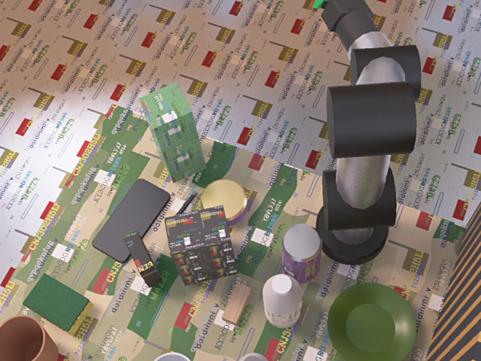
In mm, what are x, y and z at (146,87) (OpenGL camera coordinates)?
(-329, 326, -2406)

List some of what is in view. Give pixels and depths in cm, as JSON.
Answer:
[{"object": "sponge", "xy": [58, 304], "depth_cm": 117.7}, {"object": "block", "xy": [237, 304], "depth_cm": 117.1}]

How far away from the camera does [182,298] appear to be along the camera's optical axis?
3.944ft

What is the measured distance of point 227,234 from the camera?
3.520ft

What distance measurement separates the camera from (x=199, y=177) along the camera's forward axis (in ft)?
4.276

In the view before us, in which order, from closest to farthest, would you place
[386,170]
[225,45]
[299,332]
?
1. [386,170]
2. [299,332]
3. [225,45]

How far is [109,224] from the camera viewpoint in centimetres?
126.5

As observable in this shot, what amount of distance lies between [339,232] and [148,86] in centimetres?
139.9

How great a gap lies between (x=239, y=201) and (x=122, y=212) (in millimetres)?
221

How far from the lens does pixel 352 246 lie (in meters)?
1.186

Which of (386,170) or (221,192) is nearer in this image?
(386,170)

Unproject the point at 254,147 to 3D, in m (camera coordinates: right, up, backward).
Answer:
(0.046, 0.111, -2.274)

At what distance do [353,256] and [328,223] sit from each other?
0.136 metres

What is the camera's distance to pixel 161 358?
1.086 metres

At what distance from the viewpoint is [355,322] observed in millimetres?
1160

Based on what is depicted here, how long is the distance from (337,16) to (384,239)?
15.94 inches

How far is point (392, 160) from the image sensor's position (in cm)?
221.8

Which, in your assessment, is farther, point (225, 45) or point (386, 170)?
point (225, 45)
